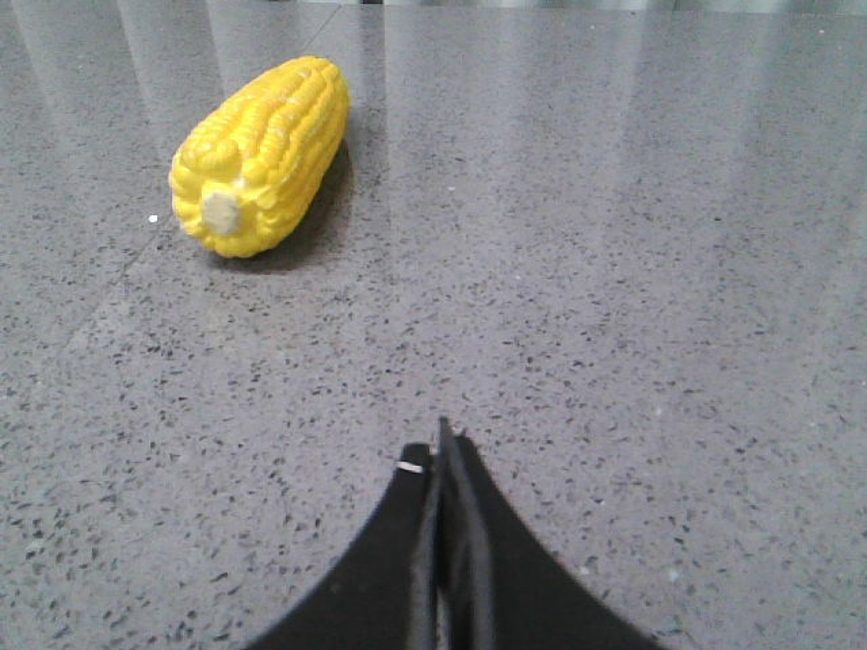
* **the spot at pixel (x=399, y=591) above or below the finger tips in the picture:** below
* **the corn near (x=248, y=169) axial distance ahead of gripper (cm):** 13.6
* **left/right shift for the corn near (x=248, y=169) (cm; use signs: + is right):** -6.7
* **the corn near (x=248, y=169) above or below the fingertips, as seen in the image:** above
